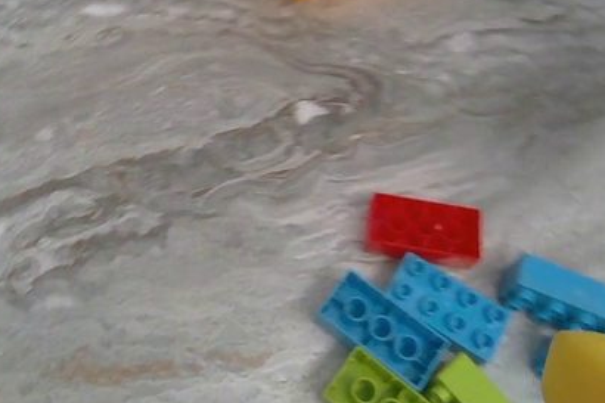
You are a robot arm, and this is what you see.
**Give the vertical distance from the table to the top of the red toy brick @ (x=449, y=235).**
22 mm

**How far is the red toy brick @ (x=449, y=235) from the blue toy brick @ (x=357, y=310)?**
70 mm

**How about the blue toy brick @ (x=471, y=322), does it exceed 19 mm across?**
Yes

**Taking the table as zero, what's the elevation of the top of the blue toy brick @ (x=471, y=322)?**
23 mm

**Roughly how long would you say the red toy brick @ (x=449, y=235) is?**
65 mm

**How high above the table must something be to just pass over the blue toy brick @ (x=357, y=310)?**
23 mm

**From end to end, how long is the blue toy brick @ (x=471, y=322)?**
63 mm

